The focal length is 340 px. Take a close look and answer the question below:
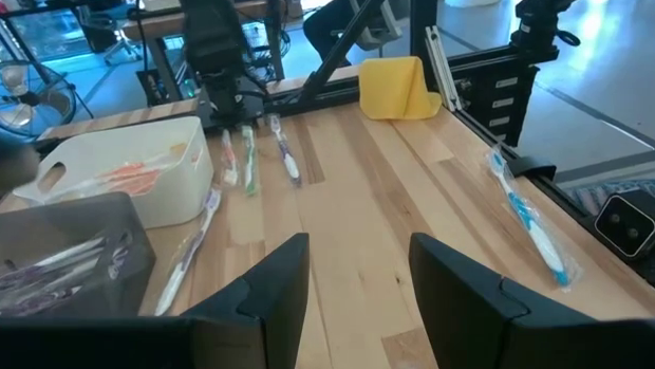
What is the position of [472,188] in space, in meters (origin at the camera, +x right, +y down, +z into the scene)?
(0.173, 0.005, 0.402)

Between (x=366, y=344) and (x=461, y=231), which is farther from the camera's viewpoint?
(x=461, y=231)

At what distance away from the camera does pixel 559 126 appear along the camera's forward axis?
1.94m

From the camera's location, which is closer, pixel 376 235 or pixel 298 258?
pixel 298 258

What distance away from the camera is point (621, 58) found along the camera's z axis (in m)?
2.52

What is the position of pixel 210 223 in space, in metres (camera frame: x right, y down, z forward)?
(-0.142, 0.048, 0.420)

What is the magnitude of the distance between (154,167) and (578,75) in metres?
2.91

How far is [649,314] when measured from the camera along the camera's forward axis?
0.26 meters

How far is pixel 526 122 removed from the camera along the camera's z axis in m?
2.03

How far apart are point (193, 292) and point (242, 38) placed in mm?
400

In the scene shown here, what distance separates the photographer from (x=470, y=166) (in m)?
0.43

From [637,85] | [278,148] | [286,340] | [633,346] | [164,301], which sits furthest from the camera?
[637,85]

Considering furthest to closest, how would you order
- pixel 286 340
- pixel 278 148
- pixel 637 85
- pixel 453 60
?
1. pixel 637 85
2. pixel 453 60
3. pixel 278 148
4. pixel 286 340

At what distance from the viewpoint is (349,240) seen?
1.200 feet

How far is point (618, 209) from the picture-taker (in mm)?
290

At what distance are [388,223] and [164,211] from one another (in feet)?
0.87

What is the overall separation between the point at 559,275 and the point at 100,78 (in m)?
4.38

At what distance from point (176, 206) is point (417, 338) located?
0.30 m

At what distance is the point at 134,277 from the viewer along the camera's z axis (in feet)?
1.09

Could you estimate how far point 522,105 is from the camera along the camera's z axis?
688 mm

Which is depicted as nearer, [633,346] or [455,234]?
[633,346]

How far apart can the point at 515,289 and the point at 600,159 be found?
209.2 cm

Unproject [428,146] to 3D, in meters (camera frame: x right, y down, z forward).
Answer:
(0.144, -0.054, 0.487)
